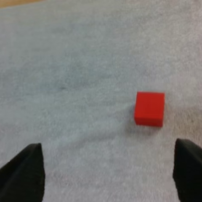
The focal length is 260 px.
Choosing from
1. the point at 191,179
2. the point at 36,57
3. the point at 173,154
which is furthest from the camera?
the point at 36,57

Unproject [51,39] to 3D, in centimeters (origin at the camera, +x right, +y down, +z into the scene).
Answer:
(-9.3, -11.6, 48.2)

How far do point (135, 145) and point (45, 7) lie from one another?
0.325 m

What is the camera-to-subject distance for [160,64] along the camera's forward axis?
425mm

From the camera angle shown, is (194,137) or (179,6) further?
(179,6)

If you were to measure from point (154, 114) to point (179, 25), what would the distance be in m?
0.179

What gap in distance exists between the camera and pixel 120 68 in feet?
1.429

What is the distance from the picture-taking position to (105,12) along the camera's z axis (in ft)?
1.577

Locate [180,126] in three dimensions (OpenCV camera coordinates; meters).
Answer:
(0.118, 0.038, 0.385)

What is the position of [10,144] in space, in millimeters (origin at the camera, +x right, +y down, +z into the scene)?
(-151, 73, 424)

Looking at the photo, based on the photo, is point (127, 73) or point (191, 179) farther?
point (127, 73)

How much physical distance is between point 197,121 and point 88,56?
209 millimetres

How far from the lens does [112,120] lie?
0.407 m

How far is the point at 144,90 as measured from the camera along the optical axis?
1.359 ft

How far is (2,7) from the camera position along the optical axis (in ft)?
1.743

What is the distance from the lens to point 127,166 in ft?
1.242

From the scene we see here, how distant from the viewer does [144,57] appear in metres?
0.435

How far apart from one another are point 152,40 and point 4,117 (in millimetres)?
288

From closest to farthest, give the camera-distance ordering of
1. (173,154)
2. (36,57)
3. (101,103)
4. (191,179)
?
(191,179) → (173,154) → (101,103) → (36,57)

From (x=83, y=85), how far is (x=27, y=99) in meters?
0.102

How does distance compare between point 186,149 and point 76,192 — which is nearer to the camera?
point 186,149

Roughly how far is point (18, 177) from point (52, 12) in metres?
0.468

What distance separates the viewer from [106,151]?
39.2 cm
